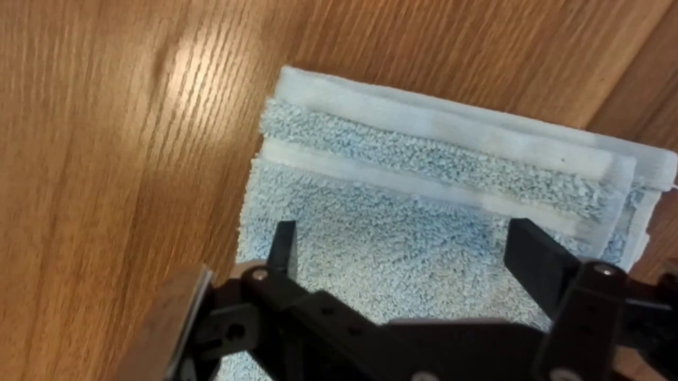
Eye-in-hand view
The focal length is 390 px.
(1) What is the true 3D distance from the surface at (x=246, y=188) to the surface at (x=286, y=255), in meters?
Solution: 0.07 m
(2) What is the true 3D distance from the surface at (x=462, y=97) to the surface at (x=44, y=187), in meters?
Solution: 0.20 m
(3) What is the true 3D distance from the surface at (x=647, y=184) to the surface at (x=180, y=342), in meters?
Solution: 0.19 m
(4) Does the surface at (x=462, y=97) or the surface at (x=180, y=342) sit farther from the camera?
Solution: the surface at (x=462, y=97)
